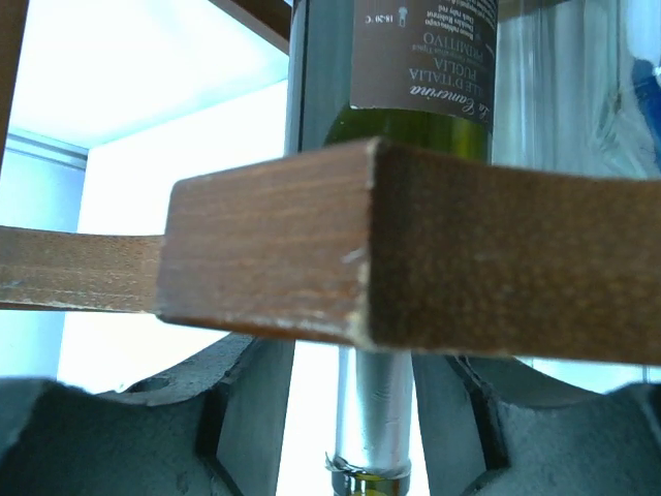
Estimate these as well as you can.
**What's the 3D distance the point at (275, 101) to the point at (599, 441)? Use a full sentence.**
A string stretched from the point at (275, 101) to the point at (599, 441) would measure 0.442 m.

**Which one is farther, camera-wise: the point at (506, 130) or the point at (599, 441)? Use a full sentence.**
From the camera's viewpoint, the farther of the point at (506, 130) and the point at (599, 441) is the point at (506, 130).

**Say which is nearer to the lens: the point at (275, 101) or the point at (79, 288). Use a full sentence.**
Measured from the camera, the closer of the point at (275, 101) and the point at (79, 288) is the point at (79, 288).

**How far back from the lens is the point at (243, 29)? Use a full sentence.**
The depth of the point at (243, 29) is 0.384 m.

